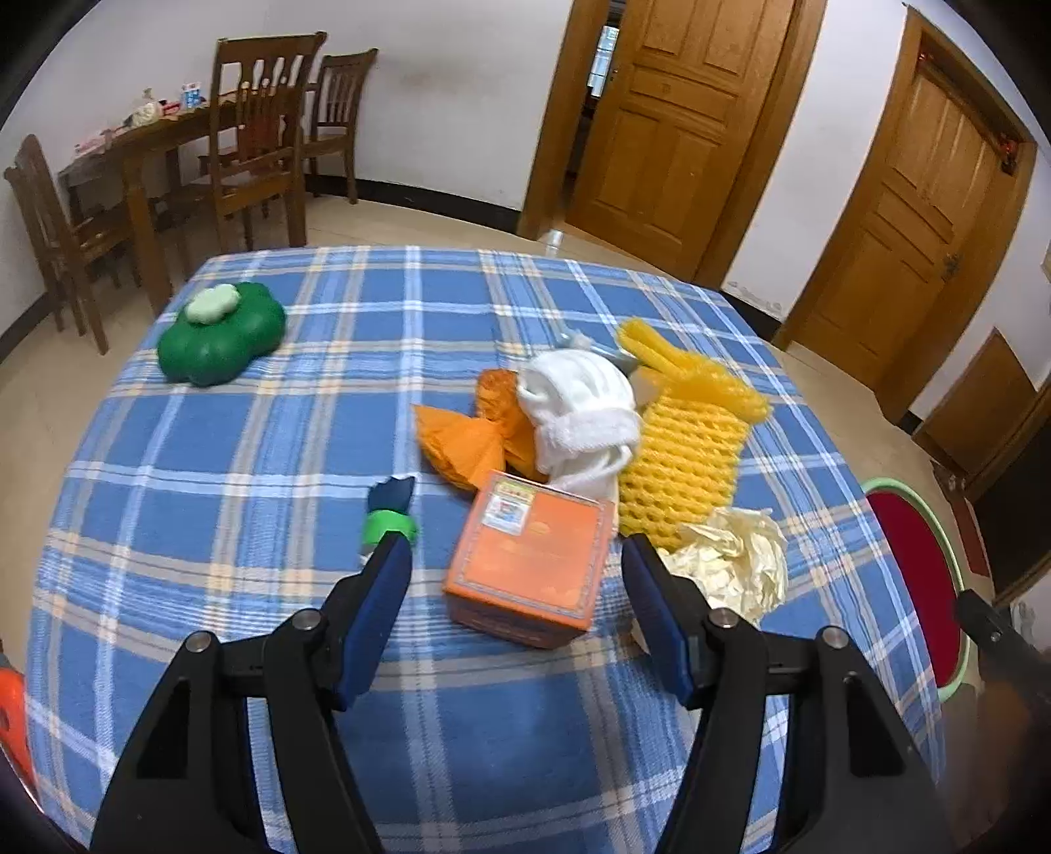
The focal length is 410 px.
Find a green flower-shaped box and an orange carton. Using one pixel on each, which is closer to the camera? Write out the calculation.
Green flower-shaped box: pixel (205, 354), depth ~ 17.9 cm
Orange carton: pixel (523, 576), depth ~ 11.1 cm
Compare the depths: 11.1 < 17.9
Closer to the camera: orange carton
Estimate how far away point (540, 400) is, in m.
0.158
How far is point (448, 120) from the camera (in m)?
1.480
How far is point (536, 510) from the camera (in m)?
0.124
